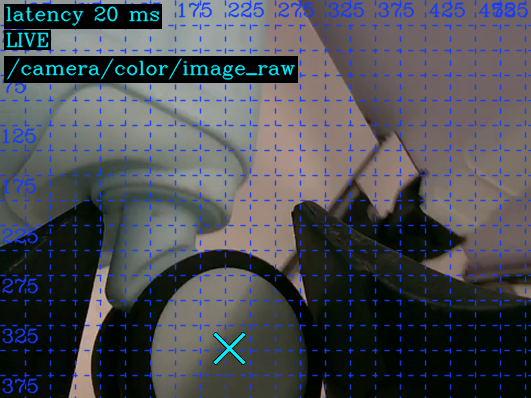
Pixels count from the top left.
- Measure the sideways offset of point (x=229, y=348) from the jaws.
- 0.9 cm to the right
